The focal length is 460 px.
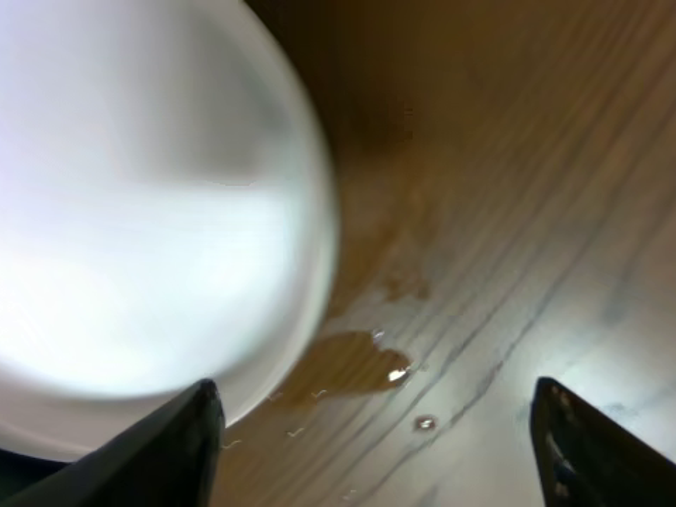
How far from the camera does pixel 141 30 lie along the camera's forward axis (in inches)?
6.32

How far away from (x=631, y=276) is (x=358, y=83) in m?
0.121

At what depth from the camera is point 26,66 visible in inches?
6.67

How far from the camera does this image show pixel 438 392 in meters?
0.184

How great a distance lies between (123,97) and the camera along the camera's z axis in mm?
171

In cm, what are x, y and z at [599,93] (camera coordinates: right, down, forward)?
(8.9, -5.4, 14.8)

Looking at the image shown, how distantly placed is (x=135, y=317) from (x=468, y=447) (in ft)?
0.491

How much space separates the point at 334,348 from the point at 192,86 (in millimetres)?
112

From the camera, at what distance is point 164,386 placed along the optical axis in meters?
0.198

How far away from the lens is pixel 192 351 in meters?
0.195

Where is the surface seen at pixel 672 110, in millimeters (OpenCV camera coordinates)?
(113, -48, 145)

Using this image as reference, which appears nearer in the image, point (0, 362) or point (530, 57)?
point (530, 57)

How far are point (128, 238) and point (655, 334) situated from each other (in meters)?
0.207

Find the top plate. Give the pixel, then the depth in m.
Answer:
(107, 224), 0.187 m

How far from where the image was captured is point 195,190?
0.579 feet

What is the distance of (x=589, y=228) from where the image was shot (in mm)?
158
